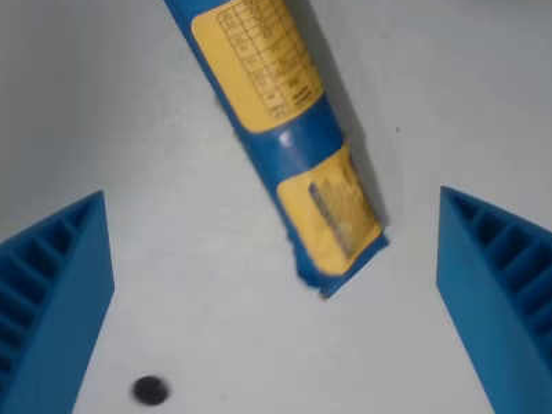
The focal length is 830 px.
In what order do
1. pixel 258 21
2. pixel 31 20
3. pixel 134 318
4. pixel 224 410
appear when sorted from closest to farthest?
pixel 258 21
pixel 31 20
pixel 134 318
pixel 224 410

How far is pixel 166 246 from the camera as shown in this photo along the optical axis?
14.03 inches

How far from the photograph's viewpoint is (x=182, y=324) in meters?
0.374

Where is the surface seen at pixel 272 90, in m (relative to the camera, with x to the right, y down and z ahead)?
(-0.001, -0.042, 0.297)

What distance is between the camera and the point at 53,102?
1.072 feet

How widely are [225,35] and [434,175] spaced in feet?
0.363

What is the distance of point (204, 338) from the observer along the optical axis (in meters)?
0.378

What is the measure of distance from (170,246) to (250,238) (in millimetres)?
34

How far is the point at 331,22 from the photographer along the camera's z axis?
316mm

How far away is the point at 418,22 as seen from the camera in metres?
0.317

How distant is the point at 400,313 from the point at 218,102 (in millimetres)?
128

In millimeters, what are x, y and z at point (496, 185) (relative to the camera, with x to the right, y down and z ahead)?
(92, -9, 349)

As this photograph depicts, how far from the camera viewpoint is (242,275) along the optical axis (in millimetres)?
364

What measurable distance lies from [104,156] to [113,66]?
0.038 metres

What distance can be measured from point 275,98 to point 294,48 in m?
0.019

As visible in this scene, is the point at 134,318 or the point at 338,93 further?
the point at 134,318

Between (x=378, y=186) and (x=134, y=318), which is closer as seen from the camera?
(x=378, y=186)

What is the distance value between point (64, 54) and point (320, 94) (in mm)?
99

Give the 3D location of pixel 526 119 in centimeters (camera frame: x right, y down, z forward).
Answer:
(10.1, -3.5, 33.6)

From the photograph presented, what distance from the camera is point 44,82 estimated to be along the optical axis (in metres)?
0.323

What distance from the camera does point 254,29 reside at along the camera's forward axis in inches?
11.31

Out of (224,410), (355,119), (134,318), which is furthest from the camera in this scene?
(224,410)

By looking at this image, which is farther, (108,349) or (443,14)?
(108,349)
